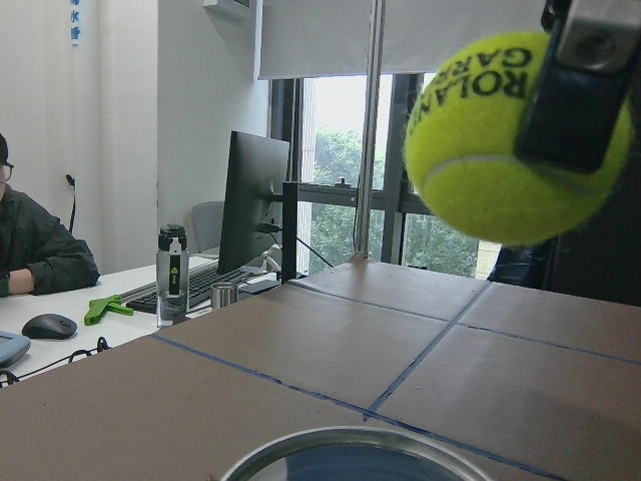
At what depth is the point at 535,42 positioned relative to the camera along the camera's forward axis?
15.4 centimetres

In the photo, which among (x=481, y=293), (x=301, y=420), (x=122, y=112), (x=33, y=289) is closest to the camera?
(x=301, y=420)

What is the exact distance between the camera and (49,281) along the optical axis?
1238mm

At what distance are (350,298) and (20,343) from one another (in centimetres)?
65.0

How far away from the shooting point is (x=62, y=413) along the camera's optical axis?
528 millimetres

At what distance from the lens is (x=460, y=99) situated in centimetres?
16.0

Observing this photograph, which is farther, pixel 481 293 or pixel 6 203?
pixel 6 203

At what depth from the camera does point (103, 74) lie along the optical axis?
91.81 inches

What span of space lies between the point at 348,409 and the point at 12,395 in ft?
1.329

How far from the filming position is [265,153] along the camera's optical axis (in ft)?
3.934

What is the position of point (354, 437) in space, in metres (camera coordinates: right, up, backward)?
(0.036, -0.214, -0.513)

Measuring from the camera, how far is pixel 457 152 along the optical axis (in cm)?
16.3

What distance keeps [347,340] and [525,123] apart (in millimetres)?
674

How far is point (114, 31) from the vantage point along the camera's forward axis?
2.262 m

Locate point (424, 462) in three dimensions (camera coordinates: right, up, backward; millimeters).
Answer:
(106, -226, -480)

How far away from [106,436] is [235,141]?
0.658 metres

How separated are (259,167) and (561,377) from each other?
794 mm

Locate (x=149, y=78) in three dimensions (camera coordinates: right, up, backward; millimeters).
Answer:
(-813, 781, -2210)

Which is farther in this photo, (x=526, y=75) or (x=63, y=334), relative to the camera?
(x=63, y=334)

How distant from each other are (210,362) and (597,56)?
639 mm

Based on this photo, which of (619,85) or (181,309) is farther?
(181,309)

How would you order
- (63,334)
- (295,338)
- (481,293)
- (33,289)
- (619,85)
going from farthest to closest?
(33,289) → (481,293) → (63,334) → (295,338) → (619,85)

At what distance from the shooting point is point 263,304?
0.957 meters
